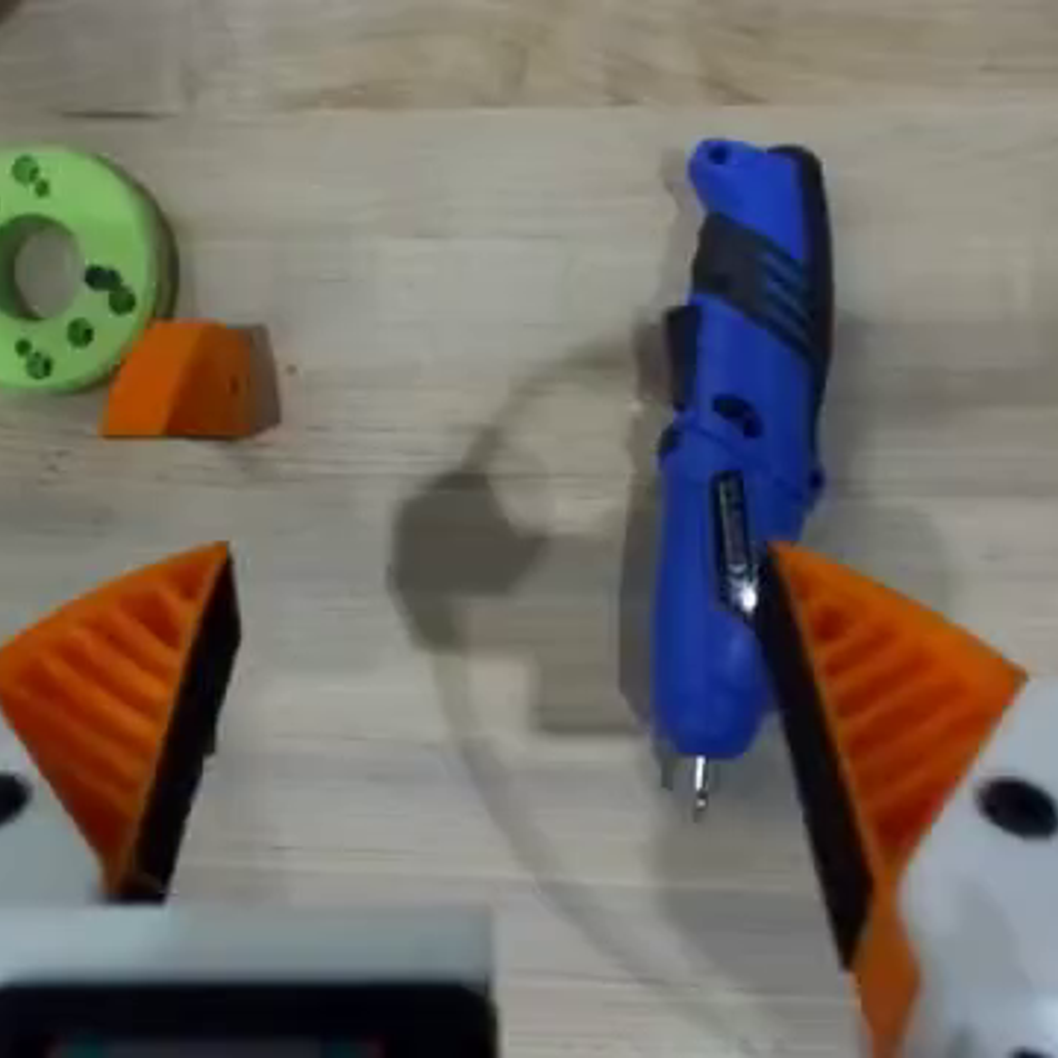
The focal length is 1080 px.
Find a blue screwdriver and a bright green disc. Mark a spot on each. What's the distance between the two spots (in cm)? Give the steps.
Blue screwdriver: pixel (750, 324), depth ≈ 34.5 cm
Bright green disc: pixel (27, 189), depth ≈ 38.0 cm
Offset in the image plane ≈ 25.2 cm
Depth offset = 38.0 − 34.5 = 3.5 cm
Straight-line distance = √(offset in the image plane² + depth offset²) = √(25.2² + 3.5²) = 25.4 cm
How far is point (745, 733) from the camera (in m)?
0.35
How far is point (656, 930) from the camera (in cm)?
40.0
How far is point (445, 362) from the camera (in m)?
0.39
